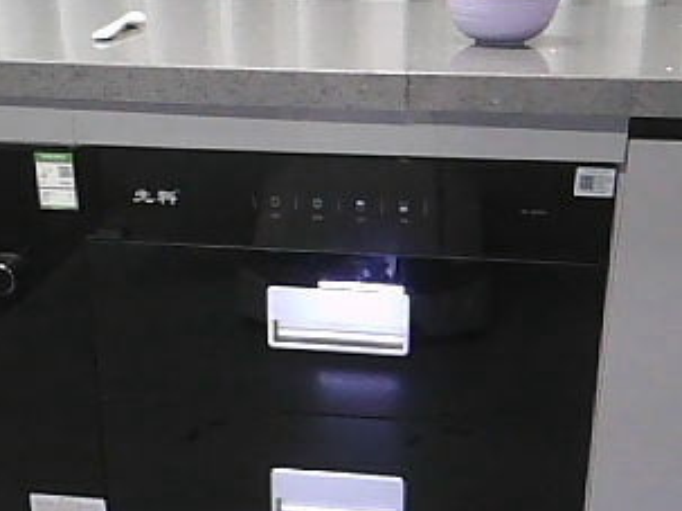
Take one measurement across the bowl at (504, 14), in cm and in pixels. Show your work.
Actual size ≈ 11.3 cm
Edge pixels: (451, 14), (552, 14)
Apparent size = 552 - 451 = 101 px
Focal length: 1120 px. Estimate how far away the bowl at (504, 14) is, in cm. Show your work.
Distance from the camera = focal length * actual size / apparent size = 1120 * 11.3 / 101 = 125.3 cm
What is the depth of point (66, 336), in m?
1.328
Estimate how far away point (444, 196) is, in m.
1.194
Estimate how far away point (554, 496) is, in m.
1.320
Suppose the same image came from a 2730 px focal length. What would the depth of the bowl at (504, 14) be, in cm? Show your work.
Distance from the camera = focal length * actual size / apparent size = 2730 * 11.3 / 101 = 305.4 cm
